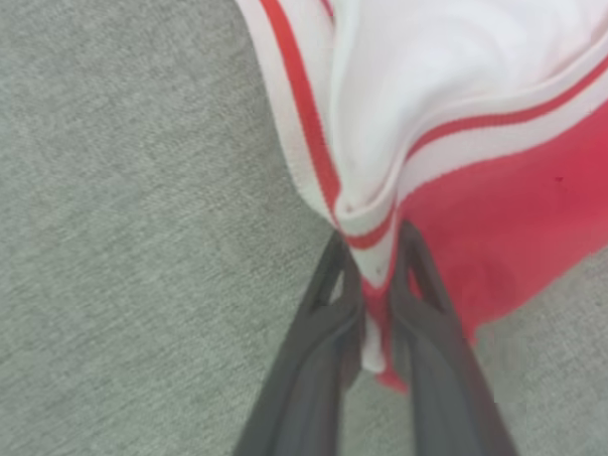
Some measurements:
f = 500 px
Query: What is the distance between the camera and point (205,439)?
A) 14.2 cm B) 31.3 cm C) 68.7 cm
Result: A
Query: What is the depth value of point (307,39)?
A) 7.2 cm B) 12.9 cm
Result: B
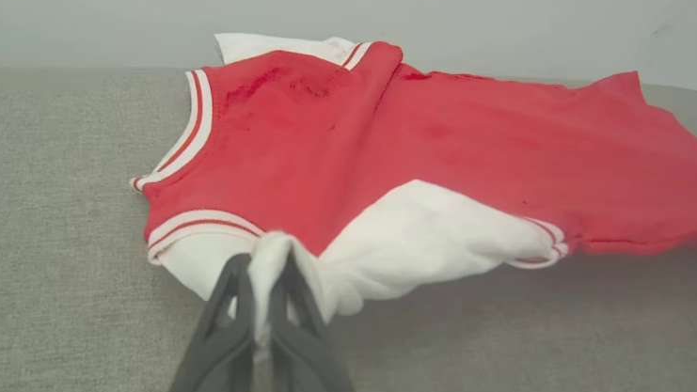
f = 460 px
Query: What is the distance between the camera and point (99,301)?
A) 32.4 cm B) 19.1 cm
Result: B
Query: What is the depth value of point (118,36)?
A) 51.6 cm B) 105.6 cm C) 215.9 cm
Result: A
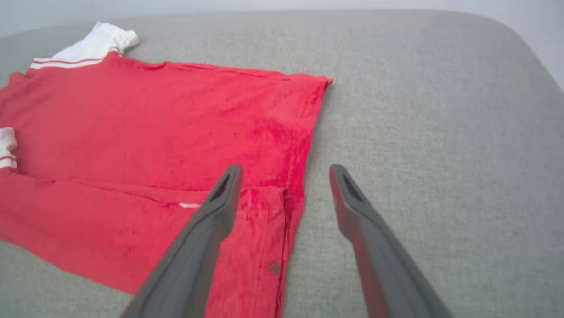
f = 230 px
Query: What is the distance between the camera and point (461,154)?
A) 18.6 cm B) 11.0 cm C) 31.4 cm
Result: A
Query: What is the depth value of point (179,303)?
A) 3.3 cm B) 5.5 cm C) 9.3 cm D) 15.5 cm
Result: B
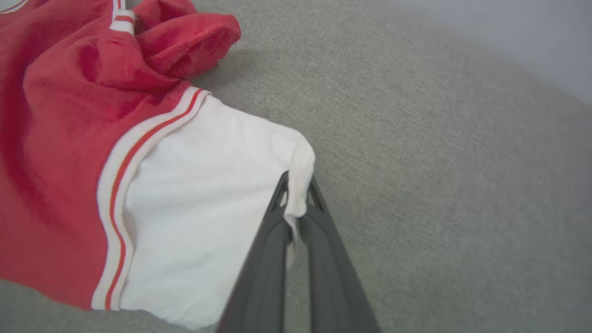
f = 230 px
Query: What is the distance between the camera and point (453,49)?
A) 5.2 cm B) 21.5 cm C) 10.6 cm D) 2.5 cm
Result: B
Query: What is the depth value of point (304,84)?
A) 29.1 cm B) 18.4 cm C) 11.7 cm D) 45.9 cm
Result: B
